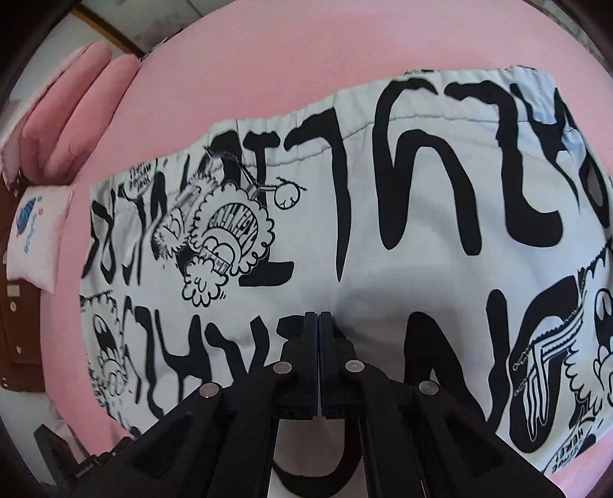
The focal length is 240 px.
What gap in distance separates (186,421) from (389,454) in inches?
2.37

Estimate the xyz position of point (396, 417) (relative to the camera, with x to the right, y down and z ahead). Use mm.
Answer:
(24, 46, 55)

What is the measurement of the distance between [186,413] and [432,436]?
7.5 cm

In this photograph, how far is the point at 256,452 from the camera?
1.73 inches

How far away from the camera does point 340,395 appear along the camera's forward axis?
0.07 m

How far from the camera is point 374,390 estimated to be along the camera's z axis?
6.8cm

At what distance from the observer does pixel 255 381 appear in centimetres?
7.4

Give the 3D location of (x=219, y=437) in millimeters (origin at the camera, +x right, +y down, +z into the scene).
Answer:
(-29, 53, 52)

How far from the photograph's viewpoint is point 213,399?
0.06 metres

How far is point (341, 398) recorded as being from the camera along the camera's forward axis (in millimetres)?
70

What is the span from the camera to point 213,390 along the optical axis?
0.07m

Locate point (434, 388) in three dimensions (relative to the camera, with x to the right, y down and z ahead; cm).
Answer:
(4.3, 4.5, 6.7)

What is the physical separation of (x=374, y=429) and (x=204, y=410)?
5.2 cm

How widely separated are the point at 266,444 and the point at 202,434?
0.063 feet

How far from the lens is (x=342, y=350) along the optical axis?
0.10 meters

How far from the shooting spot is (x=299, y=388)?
0.07 m
